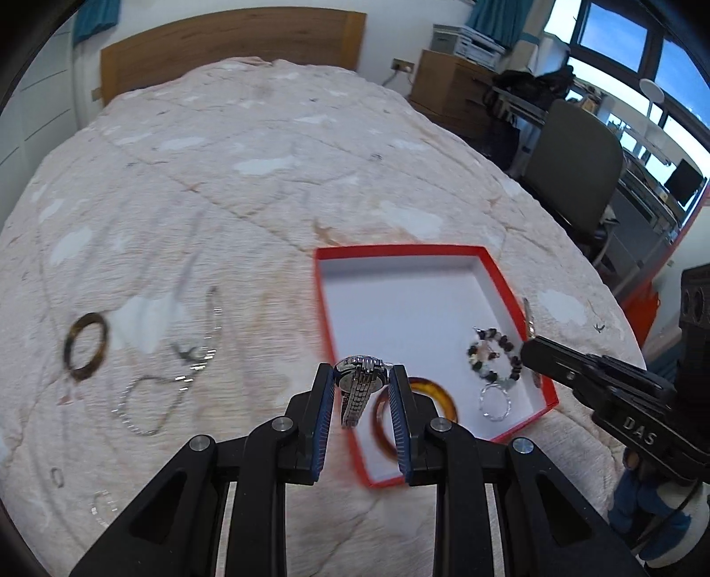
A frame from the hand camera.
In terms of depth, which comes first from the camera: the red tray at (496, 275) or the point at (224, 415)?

point at (224, 415)

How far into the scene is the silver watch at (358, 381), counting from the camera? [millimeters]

123

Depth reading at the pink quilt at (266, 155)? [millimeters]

433

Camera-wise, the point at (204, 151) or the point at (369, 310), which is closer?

point at (369, 310)

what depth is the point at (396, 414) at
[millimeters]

92

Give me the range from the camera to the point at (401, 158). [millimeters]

515

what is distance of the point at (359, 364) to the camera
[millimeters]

124

